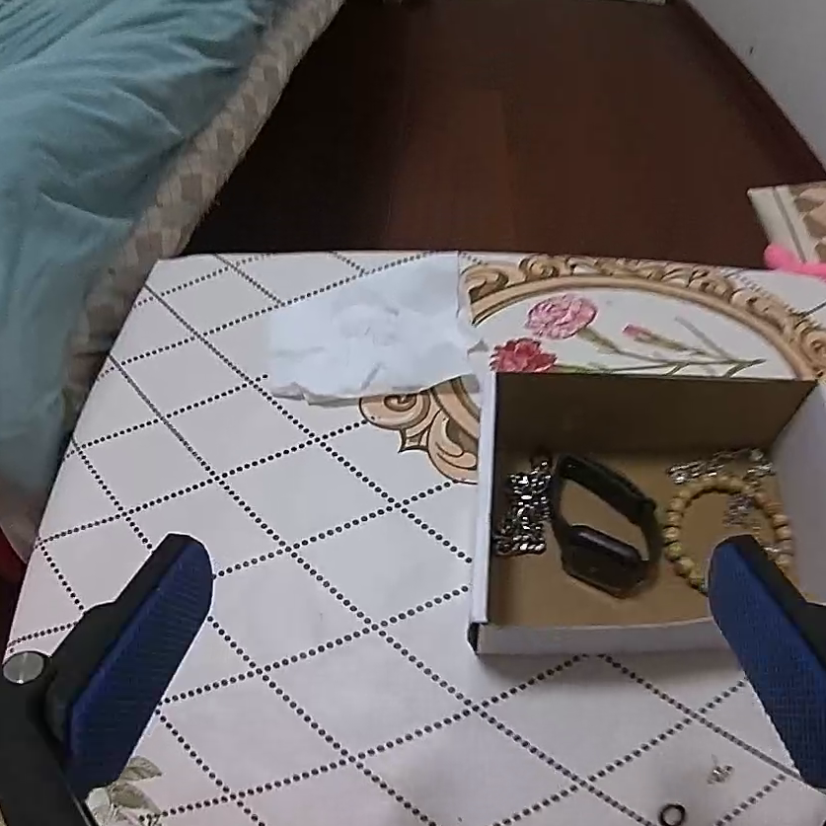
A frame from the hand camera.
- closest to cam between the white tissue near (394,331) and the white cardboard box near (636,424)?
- the white cardboard box
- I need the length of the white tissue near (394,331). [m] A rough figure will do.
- 0.13 meters
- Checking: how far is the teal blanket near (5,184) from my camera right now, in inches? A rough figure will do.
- 12 inches
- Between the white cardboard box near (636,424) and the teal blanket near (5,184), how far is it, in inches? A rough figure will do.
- 16 inches
